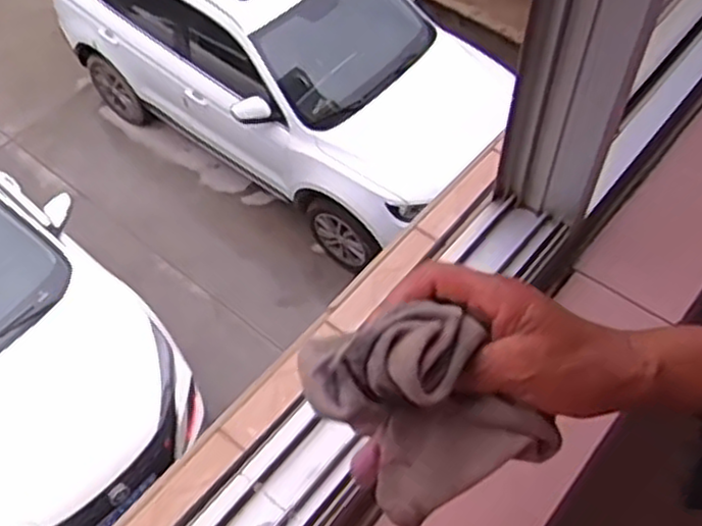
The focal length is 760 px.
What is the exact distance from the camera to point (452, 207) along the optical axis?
2.311 ft

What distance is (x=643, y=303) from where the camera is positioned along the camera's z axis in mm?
636

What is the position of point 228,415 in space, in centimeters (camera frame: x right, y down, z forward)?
(-9.8, 12.2, 60.4)

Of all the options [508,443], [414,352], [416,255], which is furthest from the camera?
[416,255]

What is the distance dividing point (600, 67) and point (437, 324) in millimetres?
310

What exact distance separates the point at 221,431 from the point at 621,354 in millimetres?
331

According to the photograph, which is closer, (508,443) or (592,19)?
(508,443)

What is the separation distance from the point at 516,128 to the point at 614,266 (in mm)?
150

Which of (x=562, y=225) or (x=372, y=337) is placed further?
(x=562, y=225)

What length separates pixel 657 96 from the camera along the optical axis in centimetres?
100.7

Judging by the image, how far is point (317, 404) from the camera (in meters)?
0.351

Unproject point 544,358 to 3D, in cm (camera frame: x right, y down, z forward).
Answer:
(9.3, 4.6, 36.4)

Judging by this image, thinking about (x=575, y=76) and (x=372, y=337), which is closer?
(x=372, y=337)

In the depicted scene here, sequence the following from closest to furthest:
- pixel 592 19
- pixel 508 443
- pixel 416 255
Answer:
pixel 508 443
pixel 592 19
pixel 416 255

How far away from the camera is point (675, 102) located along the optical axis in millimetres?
993

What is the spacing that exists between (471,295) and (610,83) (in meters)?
0.281

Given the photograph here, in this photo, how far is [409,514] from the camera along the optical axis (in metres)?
0.381

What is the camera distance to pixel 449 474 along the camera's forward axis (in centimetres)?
38.4

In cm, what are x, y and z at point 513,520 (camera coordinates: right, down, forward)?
(11.4, 18.0, 52.5)

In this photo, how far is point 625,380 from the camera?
37.2 cm

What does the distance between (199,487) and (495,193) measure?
0.347 metres

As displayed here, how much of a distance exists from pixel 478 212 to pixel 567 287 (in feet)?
0.339

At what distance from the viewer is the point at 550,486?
526 mm
